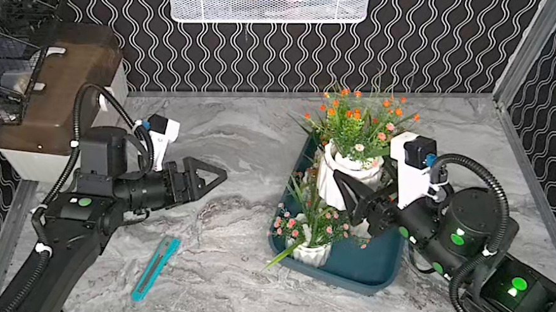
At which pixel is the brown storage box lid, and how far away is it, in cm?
(57, 114), 92.6 cm
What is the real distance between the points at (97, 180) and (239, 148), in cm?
52.0
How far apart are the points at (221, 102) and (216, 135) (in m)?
0.111
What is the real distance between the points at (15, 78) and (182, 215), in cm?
41.8
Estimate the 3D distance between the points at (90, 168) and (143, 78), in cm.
64.4
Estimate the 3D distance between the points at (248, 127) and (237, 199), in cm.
21.2
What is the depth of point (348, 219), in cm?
64.3
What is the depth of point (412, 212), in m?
0.599
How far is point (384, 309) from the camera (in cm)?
87.8
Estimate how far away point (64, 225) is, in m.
0.562
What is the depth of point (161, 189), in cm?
70.0
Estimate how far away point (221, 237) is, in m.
0.976
